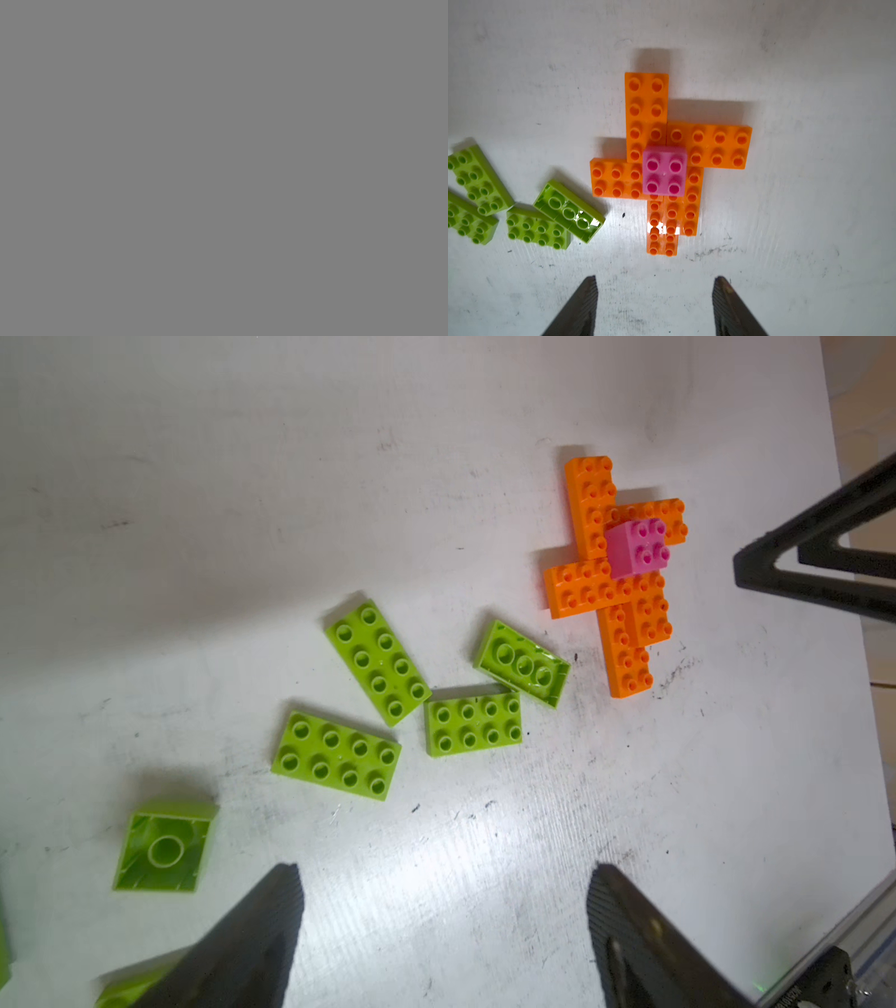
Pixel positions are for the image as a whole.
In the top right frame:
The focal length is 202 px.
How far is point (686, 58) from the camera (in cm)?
15.6
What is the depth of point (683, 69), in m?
0.159
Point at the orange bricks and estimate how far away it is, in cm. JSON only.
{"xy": [647, 109], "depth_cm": 14.8}
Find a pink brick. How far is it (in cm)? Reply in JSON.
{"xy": [664, 175], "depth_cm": 14.8}
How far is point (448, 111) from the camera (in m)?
0.180
